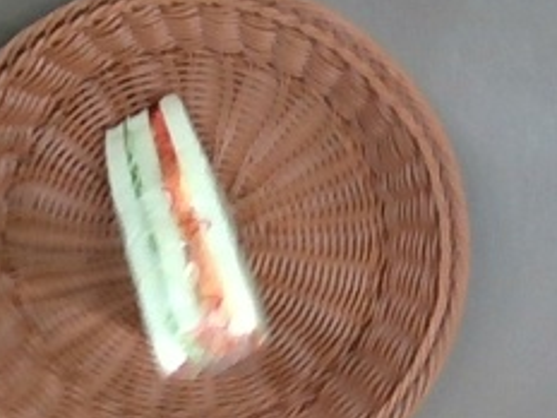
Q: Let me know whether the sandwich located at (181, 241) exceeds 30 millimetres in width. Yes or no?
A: yes
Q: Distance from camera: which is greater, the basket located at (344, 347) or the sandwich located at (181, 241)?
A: the basket
